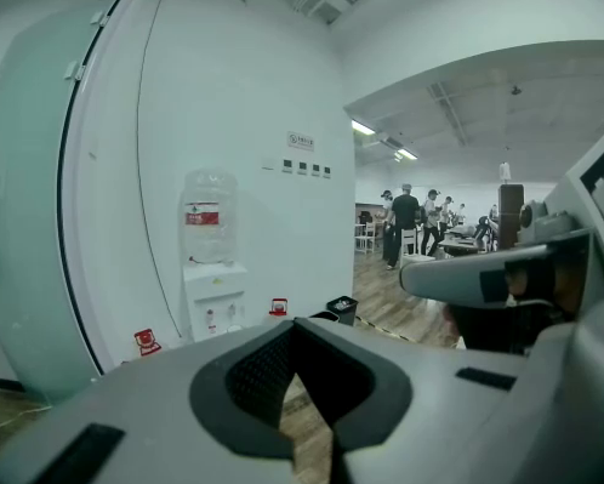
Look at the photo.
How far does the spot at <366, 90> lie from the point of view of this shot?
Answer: 4.2 feet
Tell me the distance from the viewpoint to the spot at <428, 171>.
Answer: 16.3 feet
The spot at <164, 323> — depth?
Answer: 2.7 feet
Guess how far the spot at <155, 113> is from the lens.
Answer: 2.1 feet
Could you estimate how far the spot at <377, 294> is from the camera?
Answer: 8.1 feet
